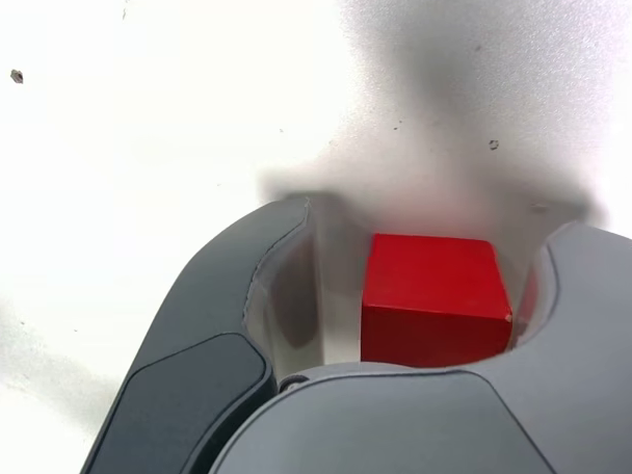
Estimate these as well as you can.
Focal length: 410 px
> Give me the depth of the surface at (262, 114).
around 12.9 cm
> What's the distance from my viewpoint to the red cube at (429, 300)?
around 10.9 cm
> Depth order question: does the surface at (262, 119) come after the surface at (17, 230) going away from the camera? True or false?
false
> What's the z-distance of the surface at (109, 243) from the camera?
around 17.2 cm
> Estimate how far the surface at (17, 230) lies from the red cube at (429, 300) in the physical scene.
around 18.0 cm
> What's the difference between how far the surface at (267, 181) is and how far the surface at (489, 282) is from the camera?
around 2.6 cm
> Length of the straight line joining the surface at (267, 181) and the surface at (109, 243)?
around 8.1 cm
